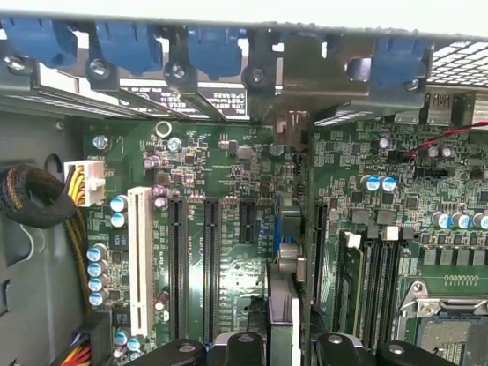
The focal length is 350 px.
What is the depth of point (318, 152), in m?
0.203
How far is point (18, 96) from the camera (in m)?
0.107
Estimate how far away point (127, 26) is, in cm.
7.4
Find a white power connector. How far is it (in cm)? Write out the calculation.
Pixel: (94, 168)
Edges: (83, 161), (86, 206)
Size in the image = sqrt((86 - 83)^2 + (206 - 161)^2) = 45 px
Physical size ≈ 2.4 cm
Distance from the camera = focal length * physical size / size in the image = 350 * 2.4 / 45 = 18.7 cm
